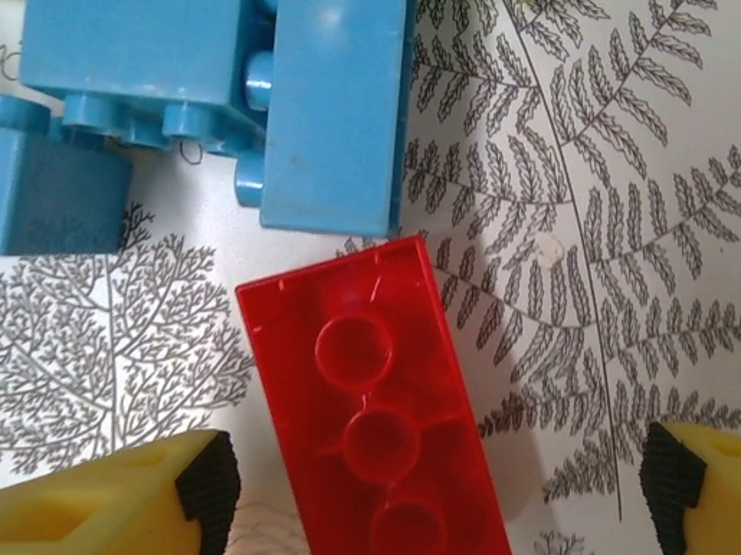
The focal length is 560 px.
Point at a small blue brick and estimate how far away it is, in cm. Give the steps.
Pixel: (46, 190)
Endpoints: (50, 111), (50, 253)
Apparent size = 253 - 111 = 142 px
True size: about 2.3 cm
Depth = focal length * true size / apparent size = 560 * 2.3 / 142 = 9.1 cm
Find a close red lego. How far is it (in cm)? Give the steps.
Pixel: (357, 361)
Endpoints: (285, 461), (469, 409)
Apparent size = sqrt((469 - 285)^2 + (461 - 409)^2) = 191 px
True size: about 3.2 cm
Depth = focal length * true size / apparent size = 560 * 3.2 / 191 = 9.4 cm
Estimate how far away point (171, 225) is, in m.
0.113
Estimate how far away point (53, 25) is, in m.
0.082
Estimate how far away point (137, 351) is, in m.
0.113
